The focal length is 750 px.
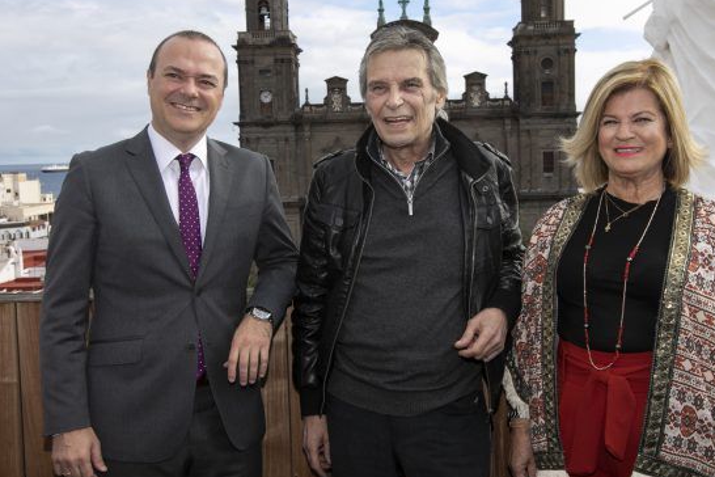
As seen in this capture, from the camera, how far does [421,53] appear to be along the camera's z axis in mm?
2040

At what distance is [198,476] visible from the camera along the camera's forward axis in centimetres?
211

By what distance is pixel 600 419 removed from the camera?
6.30 ft

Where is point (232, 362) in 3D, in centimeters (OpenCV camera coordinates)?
(-34, 33, 204)

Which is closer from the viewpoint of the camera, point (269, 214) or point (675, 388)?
point (675, 388)

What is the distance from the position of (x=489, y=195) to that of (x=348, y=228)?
403 millimetres

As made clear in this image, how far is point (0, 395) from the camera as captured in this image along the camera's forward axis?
2.52 m

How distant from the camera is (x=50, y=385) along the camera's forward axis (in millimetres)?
1967

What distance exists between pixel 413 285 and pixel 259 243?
51cm

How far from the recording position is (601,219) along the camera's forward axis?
2.01m

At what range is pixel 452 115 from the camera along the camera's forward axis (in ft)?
107

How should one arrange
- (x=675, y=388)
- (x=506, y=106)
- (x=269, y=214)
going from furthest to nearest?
(x=506, y=106), (x=269, y=214), (x=675, y=388)

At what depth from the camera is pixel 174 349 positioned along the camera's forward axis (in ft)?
6.69

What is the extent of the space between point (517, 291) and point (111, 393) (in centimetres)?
115

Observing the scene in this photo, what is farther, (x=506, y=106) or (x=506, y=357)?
(x=506, y=106)

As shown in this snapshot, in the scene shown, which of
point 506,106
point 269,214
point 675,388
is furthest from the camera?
point 506,106

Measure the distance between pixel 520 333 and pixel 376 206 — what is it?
54cm

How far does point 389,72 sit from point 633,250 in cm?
79

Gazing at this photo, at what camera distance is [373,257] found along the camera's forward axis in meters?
2.08

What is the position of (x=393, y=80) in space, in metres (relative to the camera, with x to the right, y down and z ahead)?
(0.10, -0.43, 2.02)

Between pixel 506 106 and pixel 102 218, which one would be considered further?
pixel 506 106

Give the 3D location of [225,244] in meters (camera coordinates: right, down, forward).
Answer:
(-0.37, 0.02, 2.10)

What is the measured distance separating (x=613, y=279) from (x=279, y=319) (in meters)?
0.92
